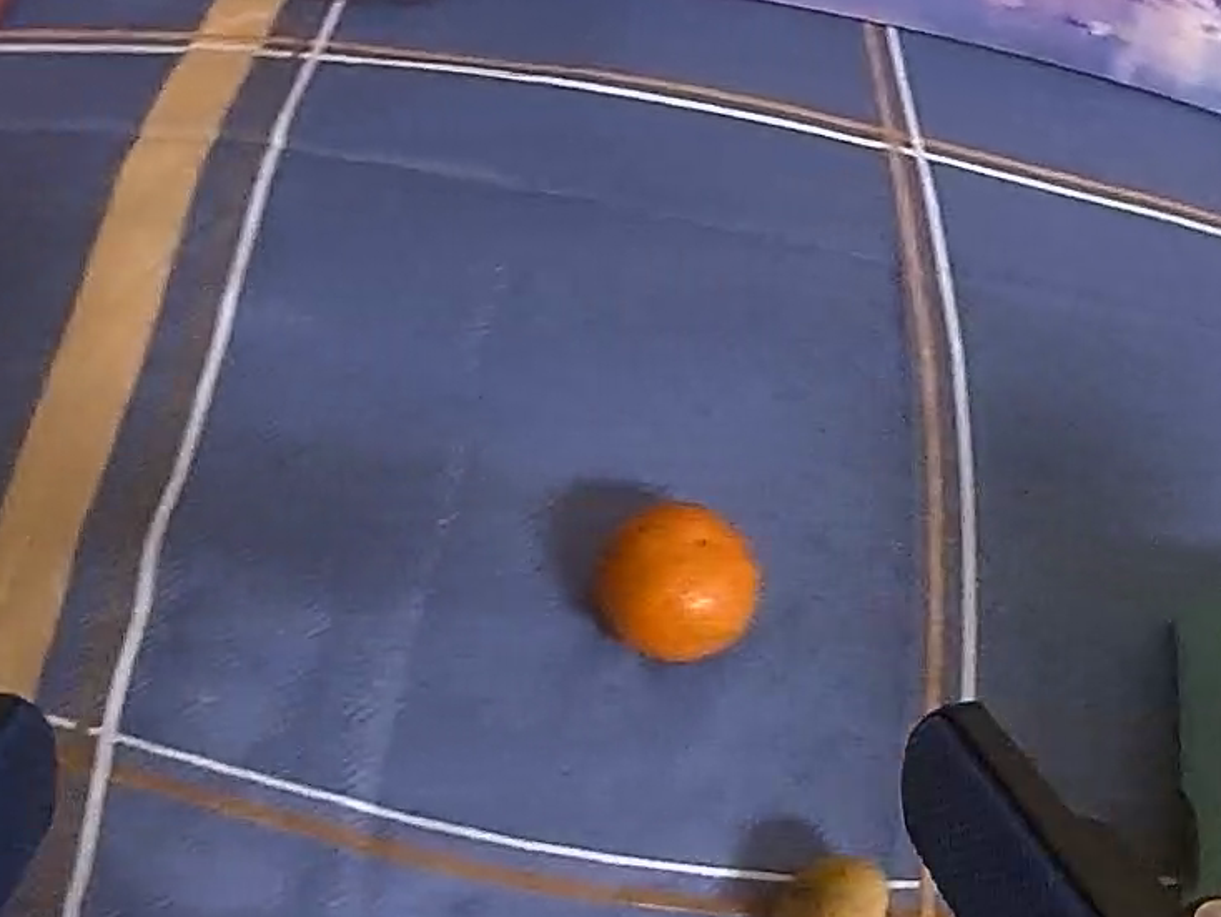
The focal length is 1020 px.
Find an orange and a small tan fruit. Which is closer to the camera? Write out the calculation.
Orange: pixel (674, 581), depth ≈ 21.0 cm
Small tan fruit: pixel (829, 914), depth ≈ 17.9 cm
Comparison: 17.9 < 21.0
Closer to the camera: small tan fruit
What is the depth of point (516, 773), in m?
0.213
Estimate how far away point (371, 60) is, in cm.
32.2
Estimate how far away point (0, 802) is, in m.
0.088
